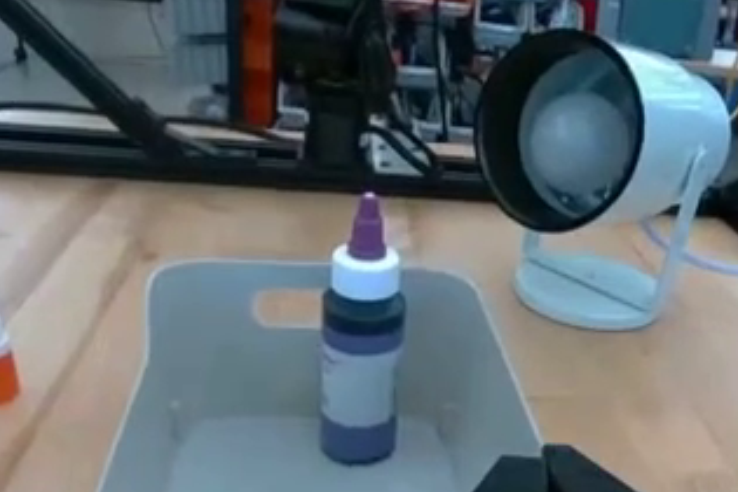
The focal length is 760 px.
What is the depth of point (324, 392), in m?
0.331
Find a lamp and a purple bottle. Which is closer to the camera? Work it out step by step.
Lamp: pixel (600, 125), depth ≈ 43.5 cm
Purple bottle: pixel (361, 296), depth ≈ 30.2 cm
Depths: 30.2 < 43.5
Closer: purple bottle
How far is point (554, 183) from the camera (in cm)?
45.5
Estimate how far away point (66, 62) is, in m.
0.580
